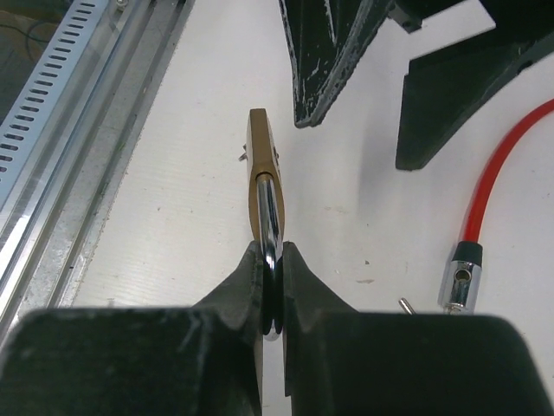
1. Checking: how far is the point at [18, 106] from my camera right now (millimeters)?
I'd estimate 324 millimeters.
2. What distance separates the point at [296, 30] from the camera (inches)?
Looks like 5.9 inches.
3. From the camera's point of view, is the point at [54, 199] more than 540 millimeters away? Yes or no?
no
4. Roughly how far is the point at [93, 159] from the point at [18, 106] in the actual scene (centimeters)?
Somewhere around 9.5 centimeters.
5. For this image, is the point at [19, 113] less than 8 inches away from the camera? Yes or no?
no
